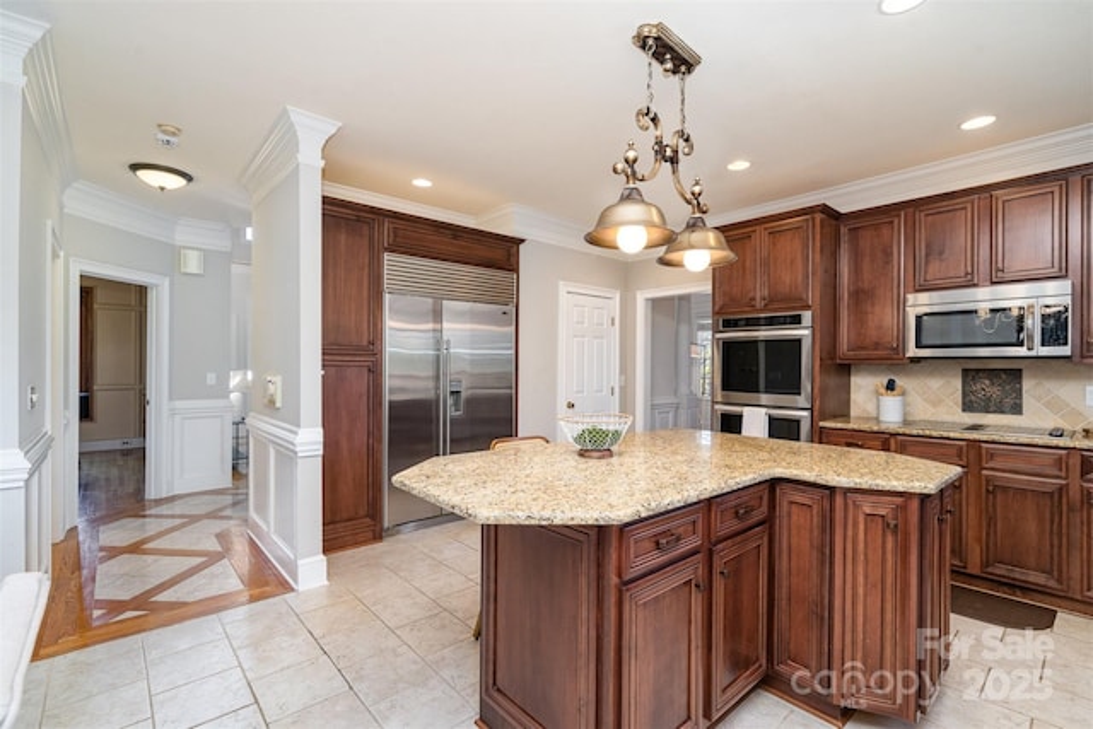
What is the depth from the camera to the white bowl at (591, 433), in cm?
211.7
